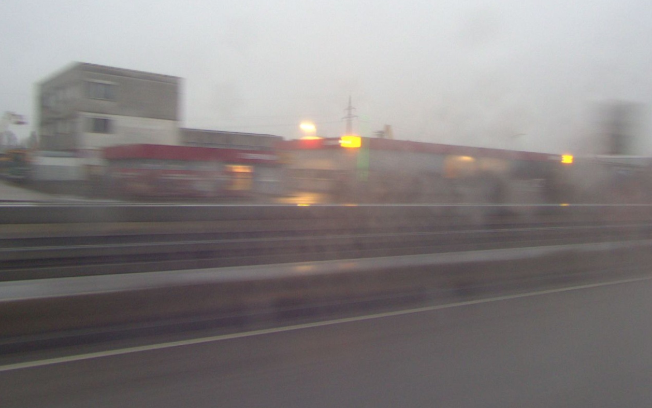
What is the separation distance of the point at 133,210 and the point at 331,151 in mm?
44267

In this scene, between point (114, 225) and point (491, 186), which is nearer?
point (114, 225)

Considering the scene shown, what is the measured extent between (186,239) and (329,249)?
1897mm

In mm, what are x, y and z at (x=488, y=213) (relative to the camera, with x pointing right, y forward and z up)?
(2902, 9281, -164)

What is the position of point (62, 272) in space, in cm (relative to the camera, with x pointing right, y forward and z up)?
(-274, 522, -68)

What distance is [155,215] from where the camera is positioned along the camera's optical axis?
234 inches

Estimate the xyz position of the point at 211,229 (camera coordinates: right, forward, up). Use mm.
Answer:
(-1545, 6834, -331)

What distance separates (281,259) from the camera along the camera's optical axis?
6619 millimetres

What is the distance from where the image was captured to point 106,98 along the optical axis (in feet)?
167

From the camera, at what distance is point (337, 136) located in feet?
159

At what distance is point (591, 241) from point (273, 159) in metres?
32.3

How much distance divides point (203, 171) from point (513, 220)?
2622cm

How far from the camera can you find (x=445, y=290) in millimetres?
7345

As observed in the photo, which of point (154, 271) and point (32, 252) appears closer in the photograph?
point (32, 252)

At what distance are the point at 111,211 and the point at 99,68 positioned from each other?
50426 mm

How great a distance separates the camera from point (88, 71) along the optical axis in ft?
162

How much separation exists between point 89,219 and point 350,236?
11.2 feet

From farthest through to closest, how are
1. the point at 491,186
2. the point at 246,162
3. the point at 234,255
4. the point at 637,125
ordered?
the point at 246,162
the point at 491,186
the point at 637,125
the point at 234,255

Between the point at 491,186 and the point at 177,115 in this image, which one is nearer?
the point at 491,186

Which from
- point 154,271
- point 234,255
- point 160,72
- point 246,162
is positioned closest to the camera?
point 154,271

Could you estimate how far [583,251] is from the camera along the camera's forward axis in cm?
1094

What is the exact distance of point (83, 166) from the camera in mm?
32047

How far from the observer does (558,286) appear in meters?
7.76
